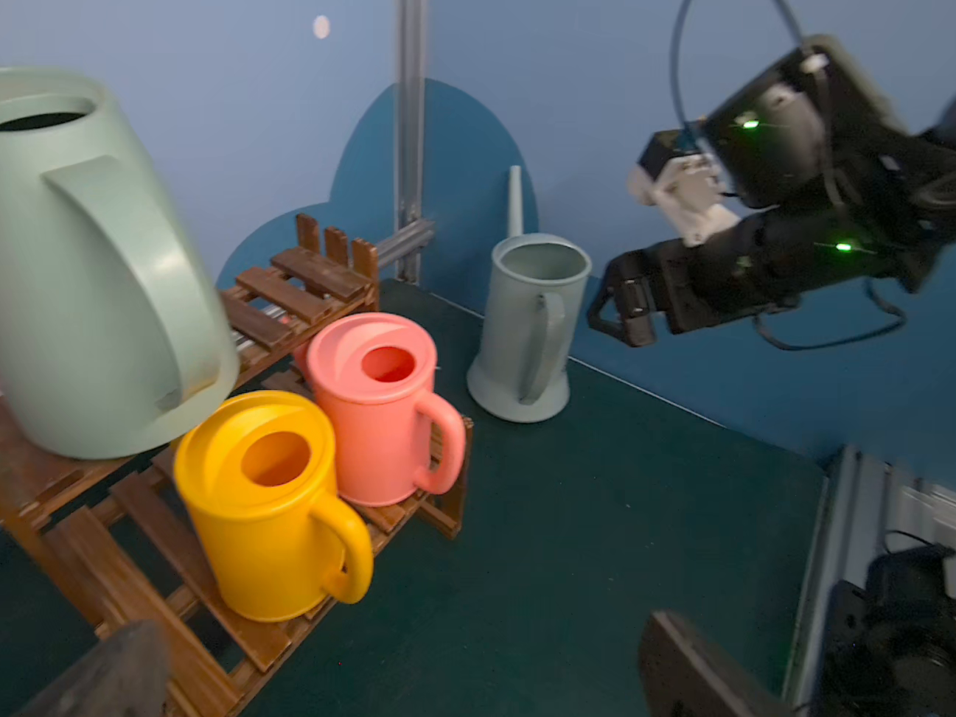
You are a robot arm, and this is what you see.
The object referred to as the yellow can at (287, 547) is roughly 14.0 cm long.
The width of the yellow can at (287, 547) is 7.9 cm.
Relative to the camera, the yellow can at (287, 547) sits at a depth of 28.6 cm.
